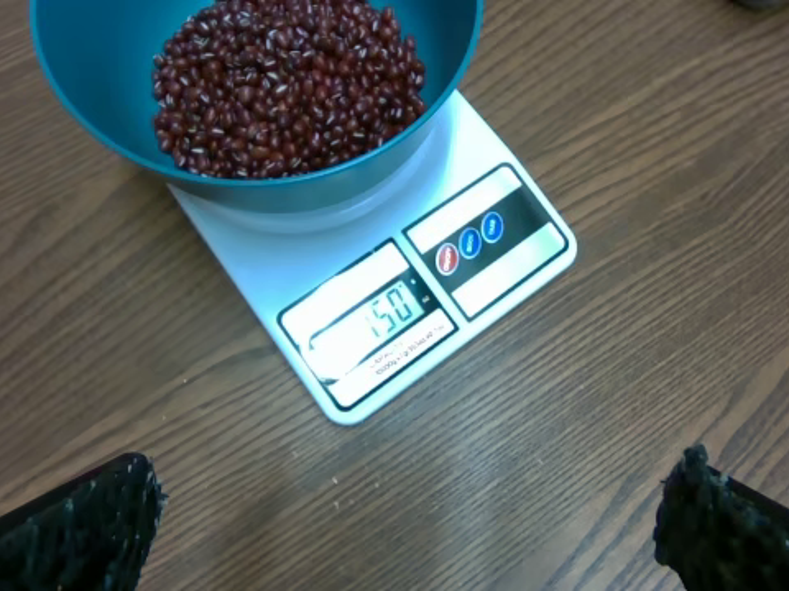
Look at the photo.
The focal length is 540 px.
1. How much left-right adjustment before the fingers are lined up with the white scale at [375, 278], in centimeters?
left: 2.1
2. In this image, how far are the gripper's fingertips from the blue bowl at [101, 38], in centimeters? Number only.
23.0
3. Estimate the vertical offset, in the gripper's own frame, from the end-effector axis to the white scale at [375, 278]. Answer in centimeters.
down: 3.2
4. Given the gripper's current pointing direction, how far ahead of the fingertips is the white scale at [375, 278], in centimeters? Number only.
16.3
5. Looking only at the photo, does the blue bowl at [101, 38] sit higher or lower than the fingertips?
higher
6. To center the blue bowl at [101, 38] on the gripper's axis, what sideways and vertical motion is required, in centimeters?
left: 13.2, then up: 7.2
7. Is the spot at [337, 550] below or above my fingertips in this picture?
below
